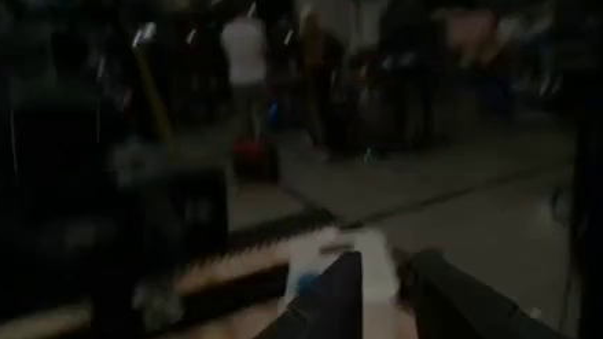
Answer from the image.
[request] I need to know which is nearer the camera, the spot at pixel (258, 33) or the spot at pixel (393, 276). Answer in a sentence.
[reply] Of the spot at pixel (258, 33) and the spot at pixel (393, 276), the one in front from the camera's view is the spot at pixel (393, 276).
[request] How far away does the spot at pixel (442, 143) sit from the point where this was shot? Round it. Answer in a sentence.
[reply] From the viewpoint of this photo, the spot at pixel (442, 143) is 4.9 m away.
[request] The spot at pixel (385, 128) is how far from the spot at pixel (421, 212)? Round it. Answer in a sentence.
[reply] From the spot at pixel (421, 212) to the spot at pixel (385, 128) it is 1.9 m.
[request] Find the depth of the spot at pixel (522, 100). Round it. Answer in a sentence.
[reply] The camera sees the spot at pixel (522, 100) at a depth of 5.1 m.
